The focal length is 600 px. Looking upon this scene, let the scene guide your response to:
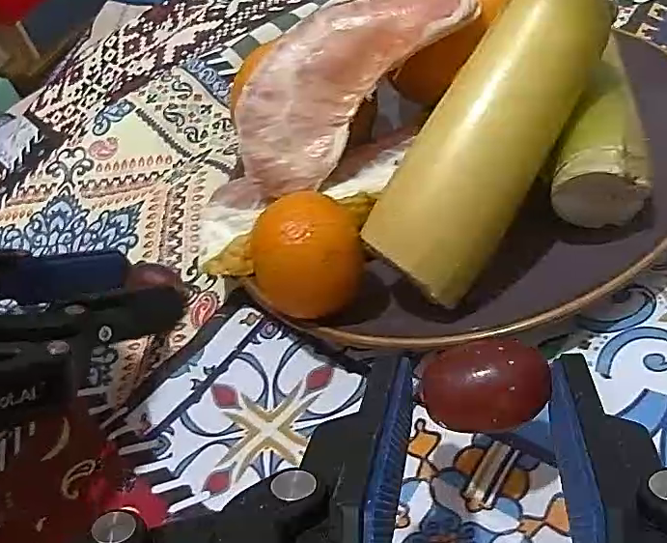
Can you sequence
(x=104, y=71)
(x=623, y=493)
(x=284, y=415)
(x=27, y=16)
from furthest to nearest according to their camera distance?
(x=27, y=16) → (x=104, y=71) → (x=284, y=415) → (x=623, y=493)

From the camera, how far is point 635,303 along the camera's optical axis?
16.1cm

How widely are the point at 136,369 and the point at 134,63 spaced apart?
27.7cm

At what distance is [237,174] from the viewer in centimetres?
25.6

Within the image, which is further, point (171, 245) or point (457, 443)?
point (171, 245)

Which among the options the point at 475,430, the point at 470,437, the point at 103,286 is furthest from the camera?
the point at 103,286

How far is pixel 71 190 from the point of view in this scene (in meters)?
0.298

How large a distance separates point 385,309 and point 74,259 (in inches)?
5.16

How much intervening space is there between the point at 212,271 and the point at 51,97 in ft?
1.073

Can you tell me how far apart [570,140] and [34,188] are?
0.894 ft

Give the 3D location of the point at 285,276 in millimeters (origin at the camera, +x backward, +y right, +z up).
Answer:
(-172, -14, -2)

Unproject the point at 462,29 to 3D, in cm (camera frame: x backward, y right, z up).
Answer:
(-20.0, 4.4, 8.7)

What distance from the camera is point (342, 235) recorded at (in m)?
0.170

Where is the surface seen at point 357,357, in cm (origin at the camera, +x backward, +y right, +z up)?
(-19.1, 0.7, -2.7)

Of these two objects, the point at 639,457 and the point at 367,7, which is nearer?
the point at 639,457

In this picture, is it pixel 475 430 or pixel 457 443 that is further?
pixel 457 443

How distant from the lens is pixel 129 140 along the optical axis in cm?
30.5

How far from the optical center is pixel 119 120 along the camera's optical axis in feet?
1.020

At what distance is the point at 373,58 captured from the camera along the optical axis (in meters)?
0.197

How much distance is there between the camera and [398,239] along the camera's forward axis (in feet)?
0.530

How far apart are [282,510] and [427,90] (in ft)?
0.576

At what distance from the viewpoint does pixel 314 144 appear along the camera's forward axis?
19.8 centimetres

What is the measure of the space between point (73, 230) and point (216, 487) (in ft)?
0.552
